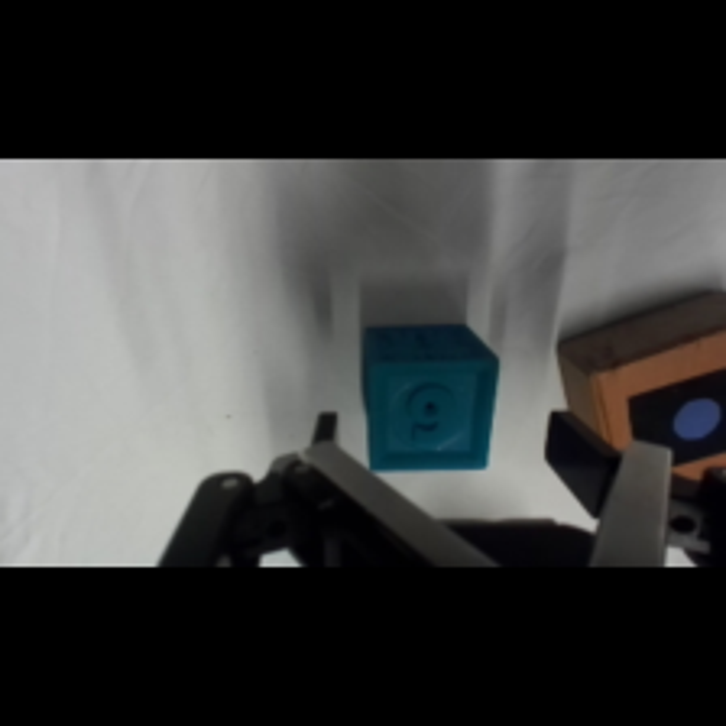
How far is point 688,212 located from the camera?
0.192 meters

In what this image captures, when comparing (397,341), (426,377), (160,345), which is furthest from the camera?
(160,345)

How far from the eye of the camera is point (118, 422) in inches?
9.02

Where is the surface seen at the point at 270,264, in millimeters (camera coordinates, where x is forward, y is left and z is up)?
(198, 47, 53)

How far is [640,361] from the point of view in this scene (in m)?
0.180

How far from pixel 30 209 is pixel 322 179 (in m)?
0.142

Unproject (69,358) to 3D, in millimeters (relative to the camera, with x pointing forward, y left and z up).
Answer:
(215, 162, 5)

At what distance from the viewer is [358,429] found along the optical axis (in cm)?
23.2

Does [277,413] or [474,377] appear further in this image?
[277,413]

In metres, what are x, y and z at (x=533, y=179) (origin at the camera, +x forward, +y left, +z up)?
(0.186, -0.080, 0.090)

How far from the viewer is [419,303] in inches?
8.11

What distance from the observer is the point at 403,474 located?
0.801 ft

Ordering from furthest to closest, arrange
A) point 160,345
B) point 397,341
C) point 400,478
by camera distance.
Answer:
point 400,478
point 160,345
point 397,341

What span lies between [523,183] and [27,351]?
0.894 feet

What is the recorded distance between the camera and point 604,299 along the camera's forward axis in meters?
0.206

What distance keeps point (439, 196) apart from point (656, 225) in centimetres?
10.9

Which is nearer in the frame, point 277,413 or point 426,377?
point 426,377

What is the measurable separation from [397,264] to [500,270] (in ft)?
0.175

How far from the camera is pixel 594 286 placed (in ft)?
0.669

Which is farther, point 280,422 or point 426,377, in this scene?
point 280,422

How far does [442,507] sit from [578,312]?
0.143 metres

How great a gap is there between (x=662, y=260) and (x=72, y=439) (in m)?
0.341

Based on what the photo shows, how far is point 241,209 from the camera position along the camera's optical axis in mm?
189
